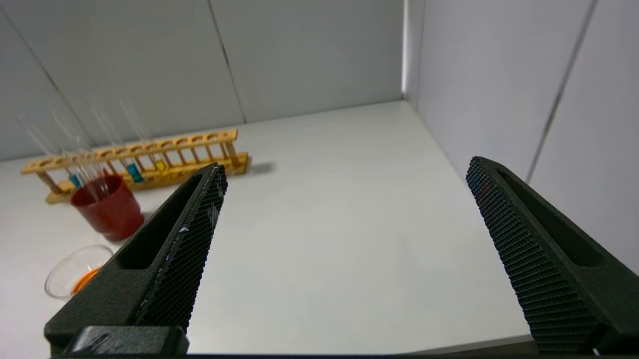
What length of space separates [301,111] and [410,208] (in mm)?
416

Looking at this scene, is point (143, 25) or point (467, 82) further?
point (143, 25)

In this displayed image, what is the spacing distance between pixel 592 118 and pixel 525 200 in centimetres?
25.7

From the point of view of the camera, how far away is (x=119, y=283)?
0.073 m

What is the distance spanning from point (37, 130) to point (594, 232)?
3.483ft

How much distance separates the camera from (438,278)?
415mm

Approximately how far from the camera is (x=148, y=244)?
0.288ft

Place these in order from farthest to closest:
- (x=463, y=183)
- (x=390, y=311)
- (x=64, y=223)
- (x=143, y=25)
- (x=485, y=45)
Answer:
(x=143, y=25)
(x=64, y=223)
(x=463, y=183)
(x=485, y=45)
(x=390, y=311)

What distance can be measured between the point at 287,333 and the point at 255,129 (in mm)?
528

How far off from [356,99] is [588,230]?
1.942ft

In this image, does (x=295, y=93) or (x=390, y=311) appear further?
(x=295, y=93)

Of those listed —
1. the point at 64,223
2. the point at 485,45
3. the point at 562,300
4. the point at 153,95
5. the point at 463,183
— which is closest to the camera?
the point at 562,300

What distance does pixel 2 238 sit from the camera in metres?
0.592

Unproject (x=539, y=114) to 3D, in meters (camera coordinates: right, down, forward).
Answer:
(0.231, -0.074, 0.342)

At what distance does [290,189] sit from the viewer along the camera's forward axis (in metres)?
0.598

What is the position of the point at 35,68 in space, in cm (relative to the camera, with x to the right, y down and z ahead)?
(-61.9, -24.9, 69.7)

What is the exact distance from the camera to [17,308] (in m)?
0.464

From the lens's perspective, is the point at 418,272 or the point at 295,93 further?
the point at 295,93

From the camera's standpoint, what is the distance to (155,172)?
26.38 inches

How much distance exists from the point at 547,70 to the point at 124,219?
0.614 meters

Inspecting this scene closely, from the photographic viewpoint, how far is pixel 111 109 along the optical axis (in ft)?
2.530

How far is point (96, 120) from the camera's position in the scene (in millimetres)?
787

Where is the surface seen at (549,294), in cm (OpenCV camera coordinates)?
(5.7, 2.8, 8.0)
